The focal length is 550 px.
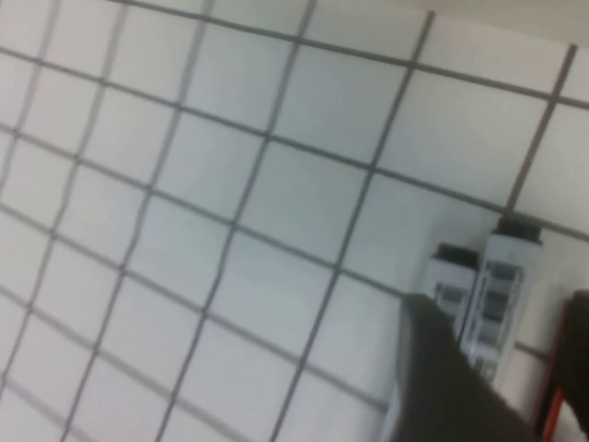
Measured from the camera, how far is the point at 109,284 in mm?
257

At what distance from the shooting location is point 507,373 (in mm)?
179

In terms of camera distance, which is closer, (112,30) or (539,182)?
(539,182)

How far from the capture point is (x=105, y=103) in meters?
0.268

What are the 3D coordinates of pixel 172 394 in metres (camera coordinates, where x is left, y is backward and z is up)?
(0.048, -0.236, -0.071)

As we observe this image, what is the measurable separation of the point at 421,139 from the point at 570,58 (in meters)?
0.051

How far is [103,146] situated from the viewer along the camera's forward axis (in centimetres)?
26.6

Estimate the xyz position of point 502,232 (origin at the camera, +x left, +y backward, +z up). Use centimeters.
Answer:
(-6.6, -17.2, -0.2)

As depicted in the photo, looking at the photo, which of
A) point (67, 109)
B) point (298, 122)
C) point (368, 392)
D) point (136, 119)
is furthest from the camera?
point (67, 109)

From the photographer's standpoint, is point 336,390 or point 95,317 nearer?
point 336,390

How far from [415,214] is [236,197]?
7.5cm

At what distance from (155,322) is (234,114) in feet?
0.315

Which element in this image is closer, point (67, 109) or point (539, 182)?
point (539, 182)

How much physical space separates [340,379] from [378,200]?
0.220 ft

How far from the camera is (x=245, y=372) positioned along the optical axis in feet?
0.726

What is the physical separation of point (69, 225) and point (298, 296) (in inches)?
5.02

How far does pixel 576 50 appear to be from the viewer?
17.8 cm

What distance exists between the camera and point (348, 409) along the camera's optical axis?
201mm

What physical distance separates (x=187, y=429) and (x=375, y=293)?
9.9cm

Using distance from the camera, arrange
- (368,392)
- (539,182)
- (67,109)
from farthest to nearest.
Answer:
(67,109) → (368,392) → (539,182)

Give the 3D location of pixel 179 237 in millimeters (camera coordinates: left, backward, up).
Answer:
(47, -242, -4)

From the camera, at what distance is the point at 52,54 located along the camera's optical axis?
0.287 m

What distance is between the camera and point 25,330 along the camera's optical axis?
279 millimetres
